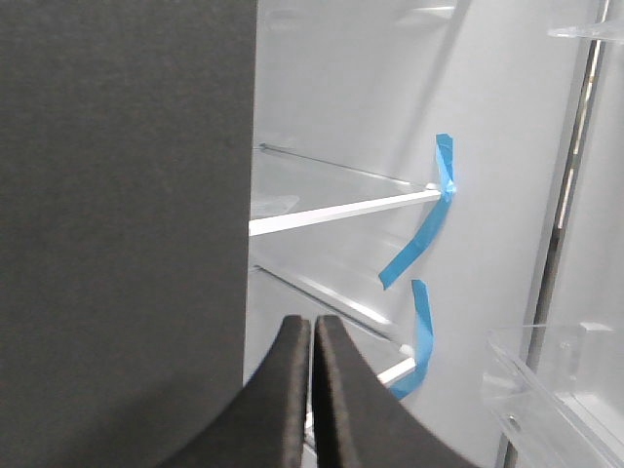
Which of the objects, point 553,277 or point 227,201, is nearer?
point 227,201

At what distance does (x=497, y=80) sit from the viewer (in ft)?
1.53

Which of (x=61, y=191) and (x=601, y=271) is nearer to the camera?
(x=61, y=191)

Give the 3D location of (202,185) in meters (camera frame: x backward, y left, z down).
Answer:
(-0.182, 0.042, -0.011)

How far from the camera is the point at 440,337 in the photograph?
0.55 metres

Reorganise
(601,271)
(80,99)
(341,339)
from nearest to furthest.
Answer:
(341,339) < (80,99) < (601,271)

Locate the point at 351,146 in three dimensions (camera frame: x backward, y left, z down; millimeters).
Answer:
(-609, -49, -86)

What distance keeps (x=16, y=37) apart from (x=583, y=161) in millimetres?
421

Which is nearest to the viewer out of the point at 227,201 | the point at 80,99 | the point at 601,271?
the point at 80,99

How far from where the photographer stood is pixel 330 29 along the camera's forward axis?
0.62m

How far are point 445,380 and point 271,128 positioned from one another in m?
0.42

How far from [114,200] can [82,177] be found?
13 millimetres

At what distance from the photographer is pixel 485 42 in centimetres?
47.3

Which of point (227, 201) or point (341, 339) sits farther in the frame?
point (227, 201)

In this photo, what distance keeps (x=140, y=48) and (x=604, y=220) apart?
0.40 m

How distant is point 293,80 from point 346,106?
0.11 meters

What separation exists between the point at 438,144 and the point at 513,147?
0.268 feet

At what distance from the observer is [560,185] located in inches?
16.99

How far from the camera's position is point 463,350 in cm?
52.6

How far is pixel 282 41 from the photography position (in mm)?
685

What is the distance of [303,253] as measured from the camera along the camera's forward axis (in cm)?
70.0

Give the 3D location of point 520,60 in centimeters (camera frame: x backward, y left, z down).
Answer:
(-44.8, -19.2, -14.2)

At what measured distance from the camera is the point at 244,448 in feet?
0.21
